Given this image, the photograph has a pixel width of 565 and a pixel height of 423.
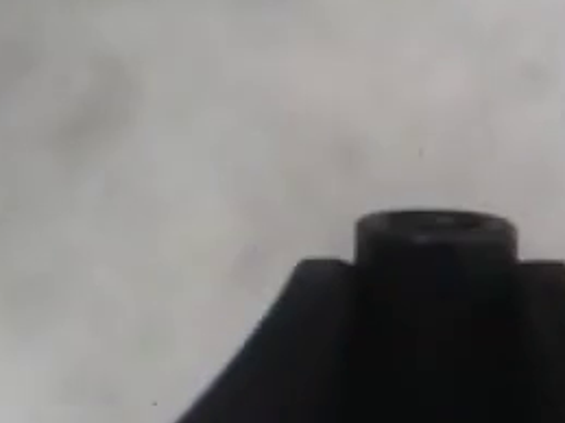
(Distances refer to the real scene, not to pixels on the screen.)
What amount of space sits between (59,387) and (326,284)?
176 millimetres

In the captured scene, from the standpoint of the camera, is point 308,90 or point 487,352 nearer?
point 487,352

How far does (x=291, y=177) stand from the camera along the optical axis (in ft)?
0.910

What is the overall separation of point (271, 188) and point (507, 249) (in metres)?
0.170

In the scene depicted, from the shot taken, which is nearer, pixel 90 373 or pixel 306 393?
pixel 306 393

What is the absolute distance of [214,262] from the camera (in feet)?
0.908

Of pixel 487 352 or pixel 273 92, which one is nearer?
pixel 487 352

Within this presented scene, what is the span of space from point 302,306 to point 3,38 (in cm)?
19.1

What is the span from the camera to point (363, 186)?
0.278m

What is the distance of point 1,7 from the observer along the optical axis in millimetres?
277

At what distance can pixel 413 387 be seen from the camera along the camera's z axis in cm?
10.8

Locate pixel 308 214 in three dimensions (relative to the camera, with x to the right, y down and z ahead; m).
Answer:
(0.007, 0.001, 0.277)

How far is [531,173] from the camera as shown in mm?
279

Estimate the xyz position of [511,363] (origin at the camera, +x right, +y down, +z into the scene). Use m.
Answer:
(0.023, 0.015, 0.109)

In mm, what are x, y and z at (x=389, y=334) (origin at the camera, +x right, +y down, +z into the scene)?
(11, 12, 109)

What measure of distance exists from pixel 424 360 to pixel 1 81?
195 millimetres

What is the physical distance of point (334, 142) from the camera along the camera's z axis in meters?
0.278

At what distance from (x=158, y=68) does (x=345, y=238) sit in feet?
0.211

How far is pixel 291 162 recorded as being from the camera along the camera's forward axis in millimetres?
278

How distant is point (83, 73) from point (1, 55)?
20mm

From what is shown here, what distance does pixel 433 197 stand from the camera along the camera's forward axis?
0.278 m
